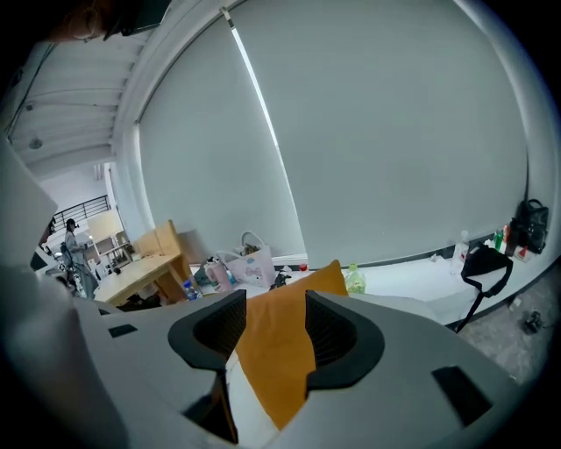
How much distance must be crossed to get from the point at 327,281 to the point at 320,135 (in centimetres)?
52.2

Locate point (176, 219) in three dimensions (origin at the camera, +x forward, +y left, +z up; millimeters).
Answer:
(1114, 992, 75)

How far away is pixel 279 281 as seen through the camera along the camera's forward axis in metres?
0.738

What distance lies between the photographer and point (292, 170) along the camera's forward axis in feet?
1.760

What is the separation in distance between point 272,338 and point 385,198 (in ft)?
2.012

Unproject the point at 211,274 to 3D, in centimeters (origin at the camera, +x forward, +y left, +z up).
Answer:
(78.3, 43.0, -30.9)

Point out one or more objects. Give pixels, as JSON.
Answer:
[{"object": "cushion", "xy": [276, 369]}]

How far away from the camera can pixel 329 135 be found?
1.438ft

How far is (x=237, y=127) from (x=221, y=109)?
0.646 feet

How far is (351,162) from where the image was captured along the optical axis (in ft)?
1.464

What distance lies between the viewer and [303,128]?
1.508ft

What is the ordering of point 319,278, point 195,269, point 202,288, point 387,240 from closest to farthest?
1. point 319,278
2. point 387,240
3. point 202,288
4. point 195,269

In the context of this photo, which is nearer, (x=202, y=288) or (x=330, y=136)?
(x=330, y=136)

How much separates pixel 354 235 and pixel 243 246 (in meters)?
0.705

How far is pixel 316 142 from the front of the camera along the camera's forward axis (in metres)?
0.465

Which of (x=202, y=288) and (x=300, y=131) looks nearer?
(x=300, y=131)

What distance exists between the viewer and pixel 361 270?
24.71 inches

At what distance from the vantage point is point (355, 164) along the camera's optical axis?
44.3 centimetres
